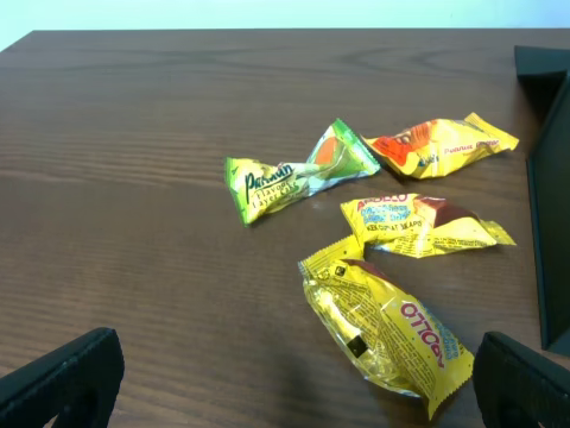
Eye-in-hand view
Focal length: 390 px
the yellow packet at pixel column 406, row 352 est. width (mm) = 49
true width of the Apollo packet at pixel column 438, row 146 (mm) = 44
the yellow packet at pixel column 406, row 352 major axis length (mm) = 104
